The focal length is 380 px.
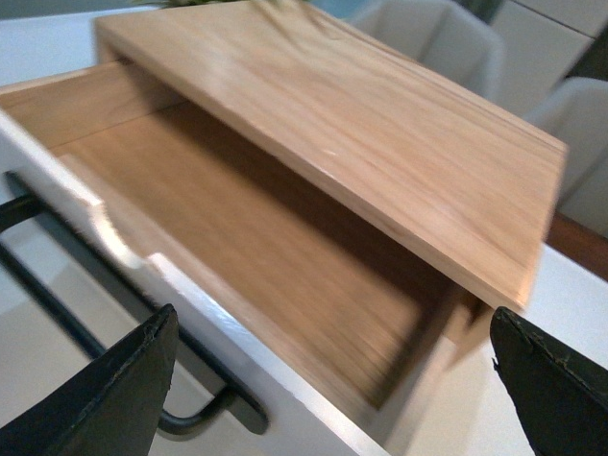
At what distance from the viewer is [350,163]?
0.239 meters

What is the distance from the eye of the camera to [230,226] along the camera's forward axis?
0.939 ft

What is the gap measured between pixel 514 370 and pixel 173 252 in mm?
218

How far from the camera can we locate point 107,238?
18.3 centimetres

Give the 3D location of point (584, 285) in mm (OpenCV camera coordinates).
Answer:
(438, 90, 591)

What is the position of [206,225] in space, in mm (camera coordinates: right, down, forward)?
(-72, -2, 281)

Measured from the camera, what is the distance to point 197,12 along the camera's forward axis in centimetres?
34.7

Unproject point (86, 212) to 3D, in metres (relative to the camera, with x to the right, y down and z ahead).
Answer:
(-0.103, -0.007, 0.180)

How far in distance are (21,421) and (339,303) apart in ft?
0.706

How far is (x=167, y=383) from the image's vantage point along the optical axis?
91 millimetres

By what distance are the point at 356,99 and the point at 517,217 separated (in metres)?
0.149

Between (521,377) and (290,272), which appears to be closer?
(521,377)

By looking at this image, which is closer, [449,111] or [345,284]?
[345,284]

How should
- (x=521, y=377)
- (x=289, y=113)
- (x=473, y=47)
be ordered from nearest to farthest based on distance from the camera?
1. (x=521, y=377)
2. (x=289, y=113)
3. (x=473, y=47)

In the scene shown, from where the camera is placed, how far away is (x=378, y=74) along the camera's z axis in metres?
0.359

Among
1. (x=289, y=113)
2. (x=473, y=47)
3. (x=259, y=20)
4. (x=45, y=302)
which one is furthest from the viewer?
(x=473, y=47)

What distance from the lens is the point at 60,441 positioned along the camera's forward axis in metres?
0.058

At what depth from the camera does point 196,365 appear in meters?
0.173

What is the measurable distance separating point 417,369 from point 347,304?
0.231 ft

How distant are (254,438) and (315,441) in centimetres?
4.8

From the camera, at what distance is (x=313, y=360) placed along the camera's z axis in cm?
23.0

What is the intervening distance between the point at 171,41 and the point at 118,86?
0.208ft

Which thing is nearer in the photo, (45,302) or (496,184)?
(45,302)
